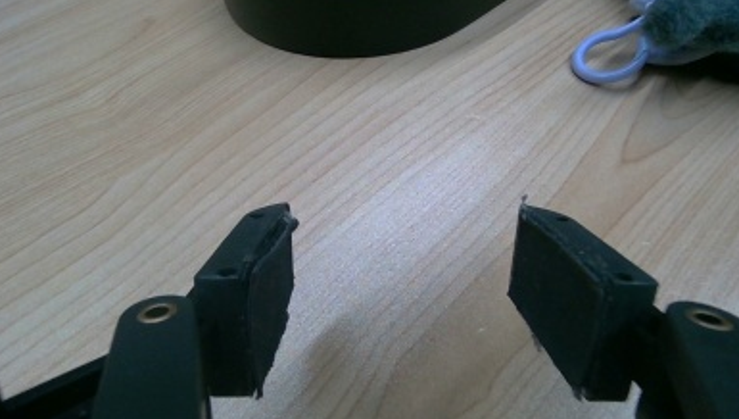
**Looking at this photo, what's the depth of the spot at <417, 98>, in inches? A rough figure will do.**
7

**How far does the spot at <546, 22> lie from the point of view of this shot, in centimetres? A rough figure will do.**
20

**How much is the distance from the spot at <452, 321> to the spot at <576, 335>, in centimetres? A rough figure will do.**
5

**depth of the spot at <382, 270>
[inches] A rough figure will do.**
5

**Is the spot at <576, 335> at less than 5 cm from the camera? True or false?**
false

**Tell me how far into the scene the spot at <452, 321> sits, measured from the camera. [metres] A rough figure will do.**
0.12

